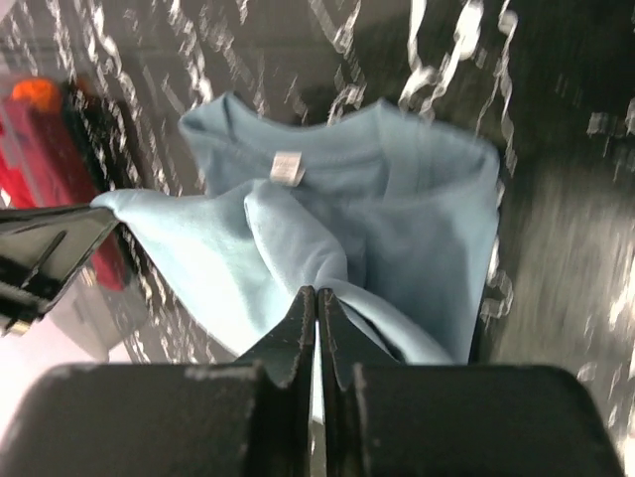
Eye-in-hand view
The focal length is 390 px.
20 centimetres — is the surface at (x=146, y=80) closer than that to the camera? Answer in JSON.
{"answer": false}
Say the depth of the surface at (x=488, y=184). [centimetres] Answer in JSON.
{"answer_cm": 19.7}
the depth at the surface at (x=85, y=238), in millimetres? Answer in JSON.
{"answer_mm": 276}
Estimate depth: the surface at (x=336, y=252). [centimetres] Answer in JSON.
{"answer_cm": 21.0}
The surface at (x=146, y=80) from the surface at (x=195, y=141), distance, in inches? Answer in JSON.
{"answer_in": 4.1}
